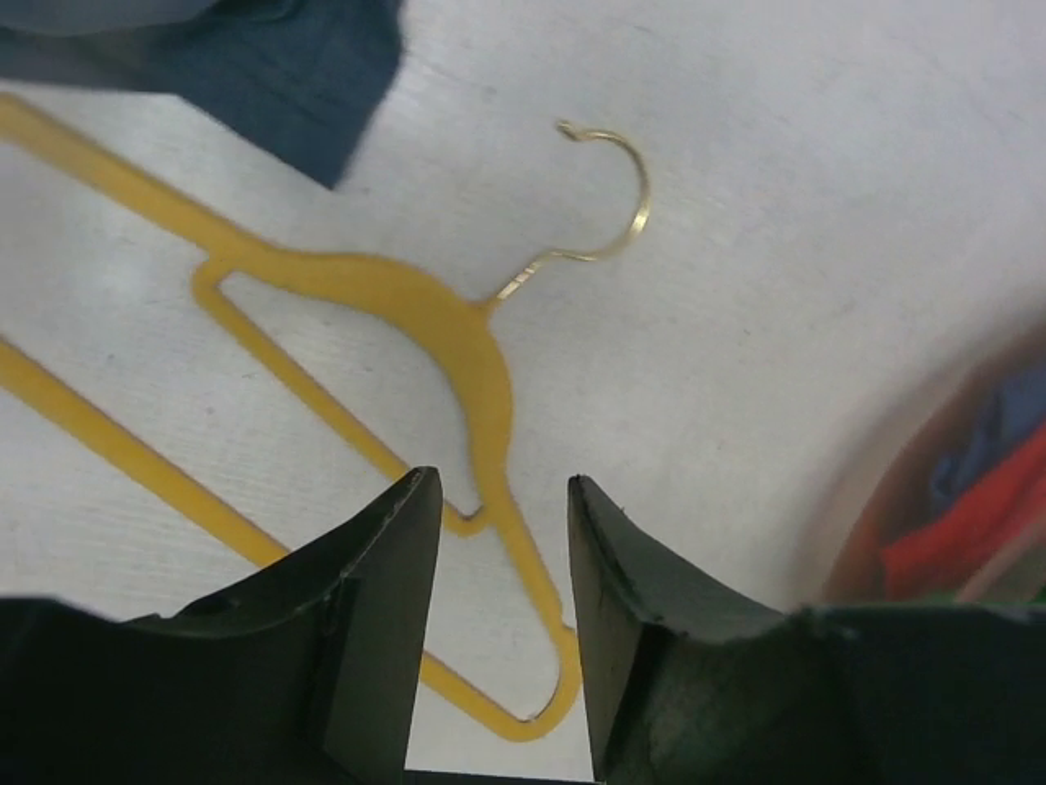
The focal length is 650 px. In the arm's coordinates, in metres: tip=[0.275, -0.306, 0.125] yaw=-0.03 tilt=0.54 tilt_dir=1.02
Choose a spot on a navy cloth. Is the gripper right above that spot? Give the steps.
Navy cloth: at (1010, 416)
Spot straight below the gripper: (428, 331)
Error right in the image ~ 0.264 m
Error up in the image ~ -0.051 m
Image right, in the arm's axes = (cos(yaw), sin(yaw)) = (cos(-0.03), sin(-0.03)) = (1.000, -0.030)
Image up, in the arm's axes = (-sin(yaw), cos(yaw)) = (0.030, 1.000)
Move = error right * image right + error up * image up = 0.264 * (1.000, -0.030) + (-0.051) * (0.030, 1.000) = (0.262, -0.059) m
Target = tip + move = (0.275, -0.306) + (0.262, -0.059) = (0.537, -0.365) m
Length of the move = sqrt(0.262**2 + (-0.059)**2) = 0.269 m
Lined up (within 0.02 m)? 0.269 >= 0.02, so no
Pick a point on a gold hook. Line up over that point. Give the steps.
Gold hook: at (579, 134)
Spot straight below the gripper: (428, 331)
Error right in the image ~ 0.057 m
Error up in the image ~ 0.070 m
Image right, in the arm's axes = (cos(yaw), sin(yaw)) = (cos(-0.03), sin(-0.03)) = (1.000, -0.030)
Image up, in the arm's axes = (-sin(yaw), cos(yaw)) = (0.030, 1.000)
Move = error right * image right + error up * image up = 0.057 * (1.000, -0.030) + 0.070 * (0.030, 1.000) = (0.059, 0.068) m
Target = tip + move = (0.275, -0.306) + (0.059, 0.068) = (0.334, -0.238) m
Length of the move = sqrt(0.059**2 + 0.068**2) = 0.090 m
Lined up before the move (within 0.02 m)? 0.090 >= 0.02, so no
